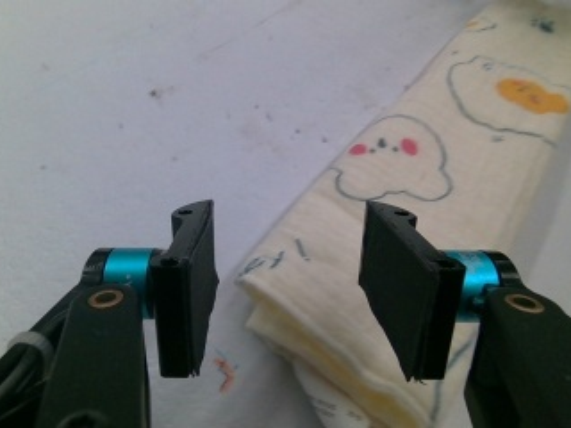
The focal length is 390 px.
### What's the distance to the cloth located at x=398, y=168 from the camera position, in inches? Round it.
The depth is 7 in.

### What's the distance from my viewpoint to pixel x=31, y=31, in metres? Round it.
I'd estimate 0.20 m.

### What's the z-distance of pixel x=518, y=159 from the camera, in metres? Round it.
About 0.19 m from the camera.

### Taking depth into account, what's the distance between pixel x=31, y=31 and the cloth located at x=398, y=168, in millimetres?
Roughly 205 mm.

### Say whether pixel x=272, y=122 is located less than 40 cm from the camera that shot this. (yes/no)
yes

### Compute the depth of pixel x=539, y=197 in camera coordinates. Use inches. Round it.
About 8 in from the camera.

